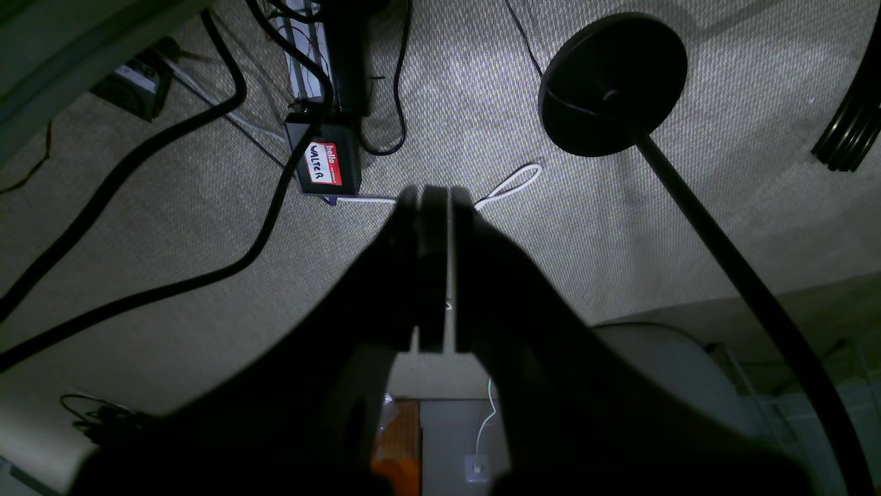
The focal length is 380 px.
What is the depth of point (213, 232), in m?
0.803
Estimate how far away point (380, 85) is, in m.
0.582
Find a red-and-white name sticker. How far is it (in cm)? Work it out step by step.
Location: (323, 164)
Edges: (320, 142), (325, 184)
Size in the image = √((325 − 320)² + (184 − 142)²) = 42 px
Real size ≈ 7.0 cm
Depth = focal length × real size / size in the image = 380 × 7.0 / 42 = 63.3 cm
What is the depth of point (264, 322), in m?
1.065
